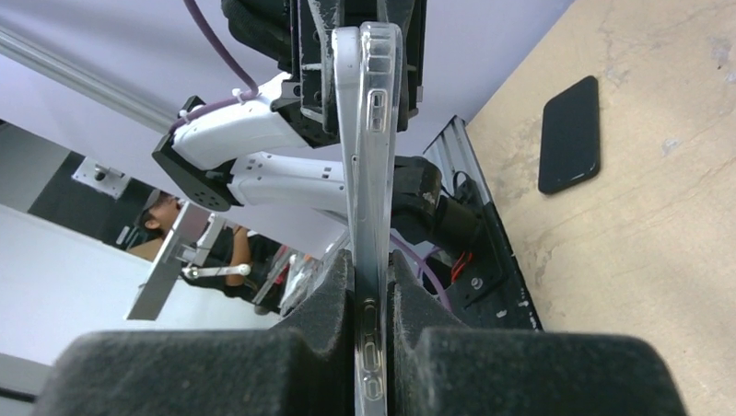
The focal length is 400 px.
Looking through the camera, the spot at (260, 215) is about 103.5 centimetres away.
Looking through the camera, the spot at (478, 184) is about 57.5 centimetres away.
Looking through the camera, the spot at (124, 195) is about 113.3 centimetres away.
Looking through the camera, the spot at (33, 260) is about 259.3 centimetres away.
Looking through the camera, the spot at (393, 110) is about 11.0 centimetres away.
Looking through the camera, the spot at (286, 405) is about 3.1 centimetres away.
